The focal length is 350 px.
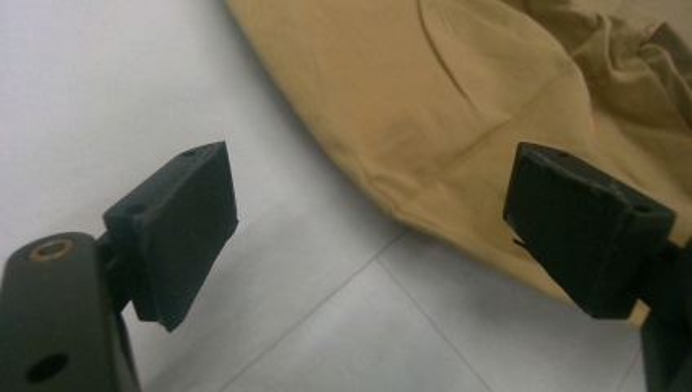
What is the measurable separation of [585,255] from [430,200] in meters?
0.061

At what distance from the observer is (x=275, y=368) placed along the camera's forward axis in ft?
0.353

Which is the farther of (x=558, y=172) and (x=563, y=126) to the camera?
(x=563, y=126)

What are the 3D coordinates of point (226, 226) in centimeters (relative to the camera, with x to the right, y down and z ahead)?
(-3.1, 0.8, 9.3)

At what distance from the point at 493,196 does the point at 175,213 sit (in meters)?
0.109

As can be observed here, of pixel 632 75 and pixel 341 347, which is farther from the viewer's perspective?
pixel 632 75

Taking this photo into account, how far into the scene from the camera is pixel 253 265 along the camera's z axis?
0.391 ft

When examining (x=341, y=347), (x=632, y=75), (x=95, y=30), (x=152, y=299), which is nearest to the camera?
(x=152, y=299)

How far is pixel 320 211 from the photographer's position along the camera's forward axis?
133mm

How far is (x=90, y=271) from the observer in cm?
5.8

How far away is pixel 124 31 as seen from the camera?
149mm

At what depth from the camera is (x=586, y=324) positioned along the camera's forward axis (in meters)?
0.135

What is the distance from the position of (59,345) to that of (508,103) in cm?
17.3

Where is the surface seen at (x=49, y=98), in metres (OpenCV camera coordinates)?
(-0.109, -0.036, 0.130)

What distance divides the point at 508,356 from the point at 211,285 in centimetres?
10.5

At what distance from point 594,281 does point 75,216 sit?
14.6 centimetres

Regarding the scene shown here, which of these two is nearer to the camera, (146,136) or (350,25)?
(146,136)

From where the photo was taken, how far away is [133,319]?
0.345 feet

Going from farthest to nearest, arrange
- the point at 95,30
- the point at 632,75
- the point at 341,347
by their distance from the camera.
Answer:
the point at 632,75 > the point at 95,30 > the point at 341,347

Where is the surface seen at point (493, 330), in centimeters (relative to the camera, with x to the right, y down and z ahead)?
(5.4, 4.9, 12.7)

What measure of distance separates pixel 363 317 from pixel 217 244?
5.7 centimetres

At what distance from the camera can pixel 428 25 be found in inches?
6.77

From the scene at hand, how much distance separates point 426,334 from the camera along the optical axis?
0.121 m
